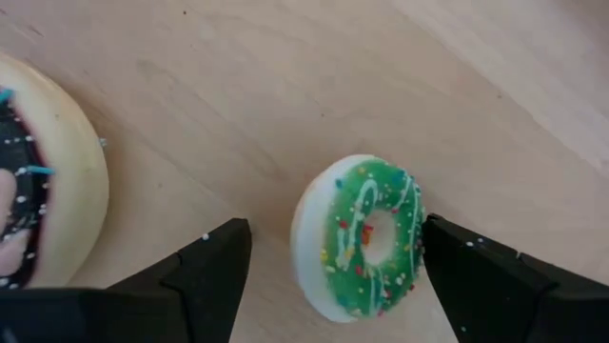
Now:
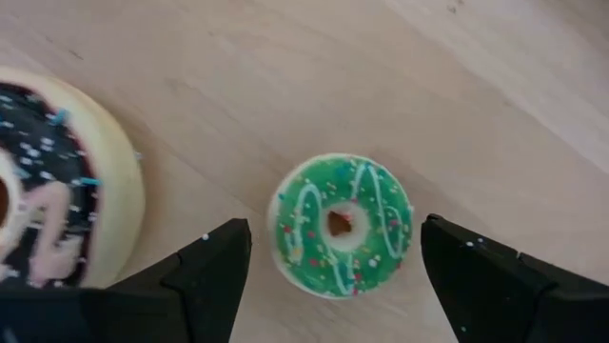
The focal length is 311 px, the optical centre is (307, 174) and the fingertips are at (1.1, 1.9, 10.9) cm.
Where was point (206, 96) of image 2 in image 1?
[180, 82]
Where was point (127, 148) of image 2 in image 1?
[87, 133]
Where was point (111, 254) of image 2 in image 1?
[68, 251]
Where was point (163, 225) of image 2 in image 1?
[129, 220]
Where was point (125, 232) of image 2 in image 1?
[83, 227]
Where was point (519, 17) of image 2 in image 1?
[518, 5]
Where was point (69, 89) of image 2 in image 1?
[18, 64]
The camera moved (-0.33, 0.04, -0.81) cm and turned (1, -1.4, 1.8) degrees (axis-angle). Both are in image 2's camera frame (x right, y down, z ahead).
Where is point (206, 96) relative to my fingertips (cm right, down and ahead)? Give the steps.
Same point in image 1: (180, 82)
Lens distortion: small
With the camera's turn undone = (180, 82) rotated by (-1, 1.4, -1.8) degrees = (187, 93)
Shift in x = 187 - 206 = -19 px
Pixels from centre = 187 - 307 = -120 px
Depth = (focal length * move right - pixels from centre * move ahead) / shift = (311 * (-0.33) - (-120) * (-0.81)) / (-19) = (-102.63 - 97.2) / (-19) = -199.83 / (-19) = 10.5 cm
Right of the camera = (x - centre x) * depth / focal length = (206 - 307) * 10.5 / 311 = -3.4 cm
Down from the camera = (y - centre y) * depth / focal length = (96 - 174) * 10.5 / 311 = -2.6 cm
Offset = (right, down, depth) - fingertips = (-3.4, -2.6, 10.5) - (1.1, 1.9, 10.9) = (-4.5, -4.5, -0.4) cm
Between the fingers? no
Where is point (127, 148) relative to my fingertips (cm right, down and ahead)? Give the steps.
Same point in image 1: (87, 133)
Lens distortion: small
With the camera's turn undone = (87, 133) rotated by (-1, 1.4, -1.8) degrees = (98, 146)
Shift in x = 98 - 127 = -29 px
Pixels from centre = 98 - 307 = -209 px
Depth = (focal length * move right - pixels from centre * move ahead) / shift = (311 * (-0.33) - (-209) * (-0.81)) / (-29) = (-102.63 - 169.29) / (-29) = -271.92 / (-29) = 9.4 cm
Right of the camera = (x - centre x) * depth / focal length = (127 - 307) * 9.4 / 311 = -5.4 cm
Down from the camera = (y - centre y) * depth / focal length = (148 - 174) * 9.4 / 311 = -0.8 cm
Offset = (right, down, depth) - fingertips = (-5.4, -0.8, 9.4) - (1.1, 1.9, 10.9) = (-6.5, -2.7, -1.5) cm
Between the fingers? no
